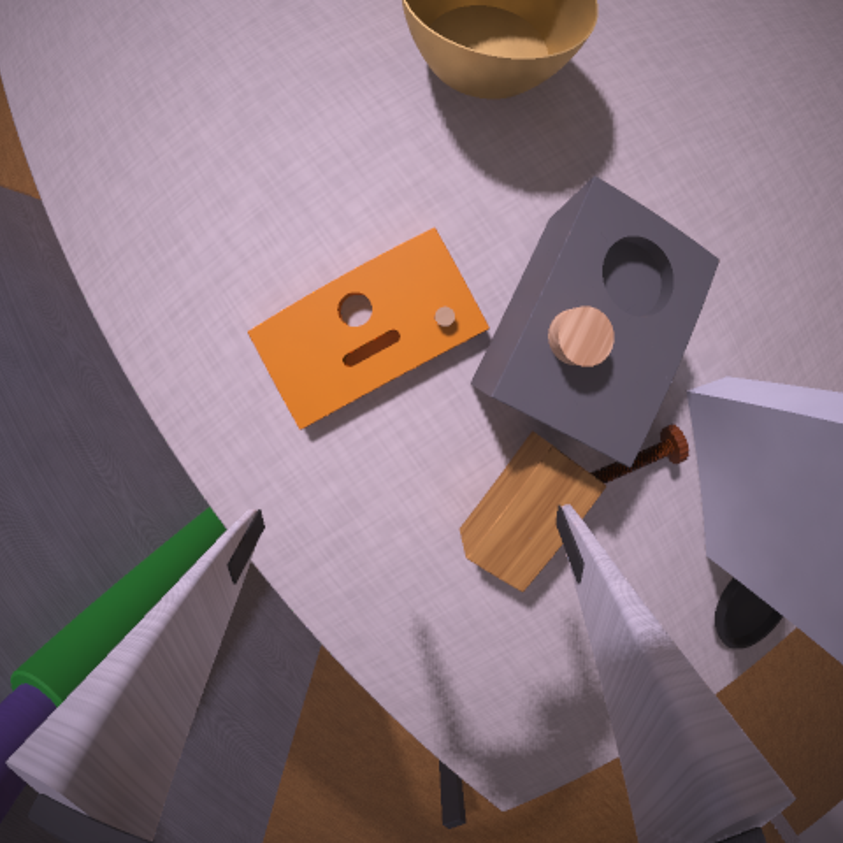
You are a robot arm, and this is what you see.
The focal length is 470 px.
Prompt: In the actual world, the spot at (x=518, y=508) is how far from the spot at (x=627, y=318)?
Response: Approximately 10.5 centimetres

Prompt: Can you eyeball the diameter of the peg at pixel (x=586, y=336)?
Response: Approximately 2.3 centimetres

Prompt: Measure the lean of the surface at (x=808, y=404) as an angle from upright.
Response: Approximately 0°

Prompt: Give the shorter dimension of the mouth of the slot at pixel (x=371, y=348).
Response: Approximately 0.7 centimetres

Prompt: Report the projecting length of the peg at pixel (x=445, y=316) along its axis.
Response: Approximately 0.6 centimetres

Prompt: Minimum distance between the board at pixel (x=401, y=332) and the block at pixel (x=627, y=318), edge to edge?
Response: Approximately 0.5 centimetres

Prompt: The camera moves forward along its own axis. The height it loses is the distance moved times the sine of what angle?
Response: Approximately 81°

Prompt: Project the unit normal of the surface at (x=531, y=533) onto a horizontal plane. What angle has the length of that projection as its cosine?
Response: Approximately 90°

